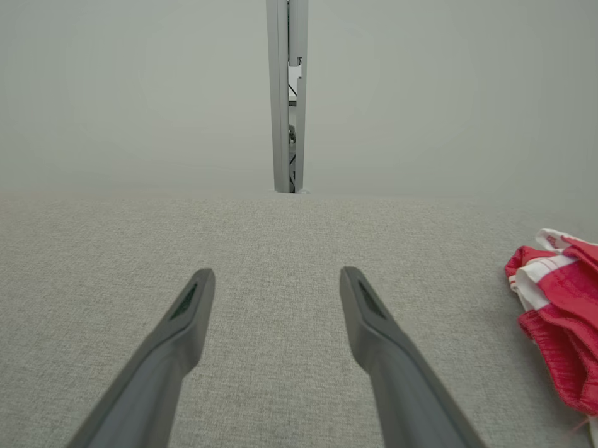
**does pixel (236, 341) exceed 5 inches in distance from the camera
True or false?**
true

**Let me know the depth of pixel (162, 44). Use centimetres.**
58

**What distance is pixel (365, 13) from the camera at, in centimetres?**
56

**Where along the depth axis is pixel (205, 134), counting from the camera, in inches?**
26

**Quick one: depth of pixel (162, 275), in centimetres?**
25

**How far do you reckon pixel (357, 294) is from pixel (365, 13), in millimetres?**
604

